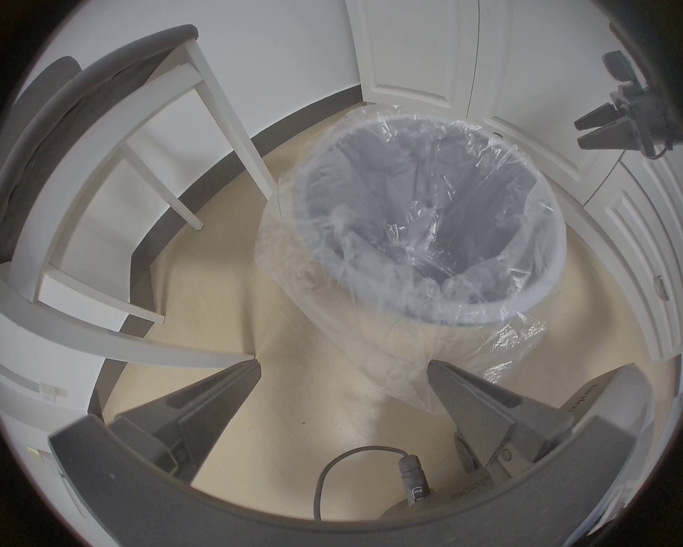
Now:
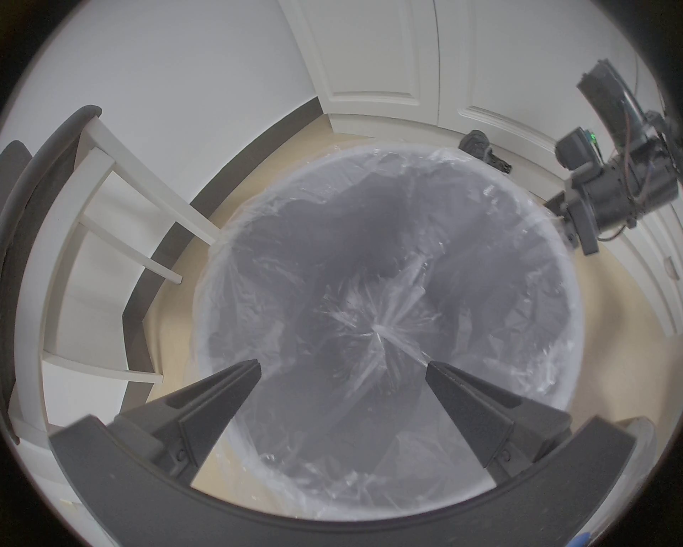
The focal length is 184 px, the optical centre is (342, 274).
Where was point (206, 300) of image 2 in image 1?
[301, 176]
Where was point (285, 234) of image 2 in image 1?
[358, 159]
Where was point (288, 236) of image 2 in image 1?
[360, 161]
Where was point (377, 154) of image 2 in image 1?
[431, 122]
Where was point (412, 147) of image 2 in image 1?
[454, 122]
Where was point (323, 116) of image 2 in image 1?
[359, 105]
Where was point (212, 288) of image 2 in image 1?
[307, 171]
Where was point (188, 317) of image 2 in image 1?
[205, 260]
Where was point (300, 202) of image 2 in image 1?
[373, 140]
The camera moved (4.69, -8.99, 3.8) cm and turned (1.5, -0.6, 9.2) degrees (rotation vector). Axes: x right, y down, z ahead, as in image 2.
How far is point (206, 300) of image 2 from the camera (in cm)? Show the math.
Same point in image 1: (301, 176)
Lens distortion: too large to triangulate
Estimated depth: about 10.6 cm
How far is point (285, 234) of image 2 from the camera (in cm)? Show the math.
Same point in image 1: (358, 159)
Lens distortion: too large to triangulate
Estimated depth: about 14.6 cm
